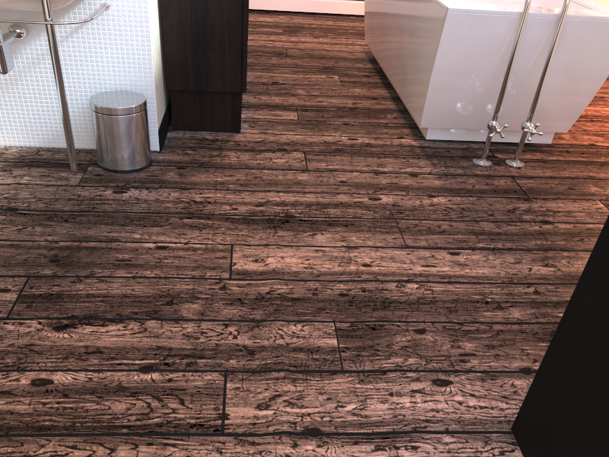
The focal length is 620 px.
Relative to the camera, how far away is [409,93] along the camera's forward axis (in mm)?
3136

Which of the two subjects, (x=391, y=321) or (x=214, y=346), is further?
(x=391, y=321)

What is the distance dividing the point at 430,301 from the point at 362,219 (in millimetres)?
523

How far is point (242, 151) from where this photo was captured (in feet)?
9.15

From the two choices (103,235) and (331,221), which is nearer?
(103,235)

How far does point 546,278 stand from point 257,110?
181 centimetres

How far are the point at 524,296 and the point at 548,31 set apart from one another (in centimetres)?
126

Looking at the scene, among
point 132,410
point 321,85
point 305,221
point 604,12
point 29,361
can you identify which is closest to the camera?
point 132,410

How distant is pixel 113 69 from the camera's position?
2.52 meters

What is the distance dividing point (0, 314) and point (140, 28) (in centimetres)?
129

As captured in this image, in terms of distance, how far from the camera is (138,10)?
95.0 inches

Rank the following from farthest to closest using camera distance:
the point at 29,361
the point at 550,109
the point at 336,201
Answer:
the point at 550,109
the point at 336,201
the point at 29,361

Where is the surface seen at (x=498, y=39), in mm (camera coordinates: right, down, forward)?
(809, -783, 2599)

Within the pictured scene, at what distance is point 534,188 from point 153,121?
1.66 m

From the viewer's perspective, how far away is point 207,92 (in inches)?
113

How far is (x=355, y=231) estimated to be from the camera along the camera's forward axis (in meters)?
2.22

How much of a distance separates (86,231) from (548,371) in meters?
1.52

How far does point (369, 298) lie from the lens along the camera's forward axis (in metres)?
1.87

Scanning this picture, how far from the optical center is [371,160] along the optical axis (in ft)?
9.18

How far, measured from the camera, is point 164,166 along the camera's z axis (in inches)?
102

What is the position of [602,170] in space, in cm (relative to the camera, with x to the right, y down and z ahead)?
(138, -27, 288)

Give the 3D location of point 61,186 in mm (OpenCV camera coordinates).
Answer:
(-938, -162, 2378)

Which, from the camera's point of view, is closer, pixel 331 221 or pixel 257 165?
pixel 331 221
